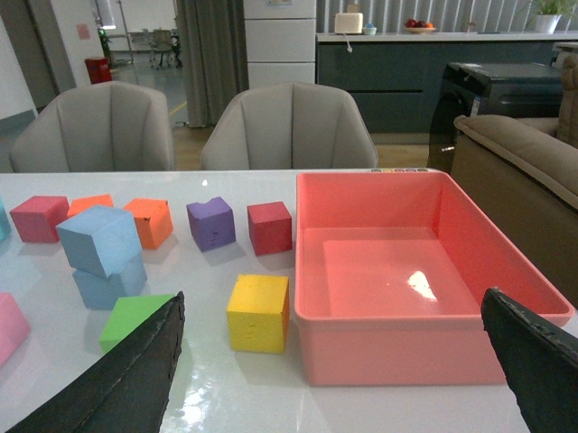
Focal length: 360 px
Q: Give me the range from the camera to the yellow cube located at (259, 312). [centimeters] No need to be exact. Return JSON.
A: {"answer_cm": 37}
Q: Give me the range from the camera to the point at (526, 396). [centimeters] No need to be exact. Return JSON.
A: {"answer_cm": 8}
Q: Give me the range from the camera to the point at (342, 415). [centimeters] No need to be exact. Return JSON.
A: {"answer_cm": 35}
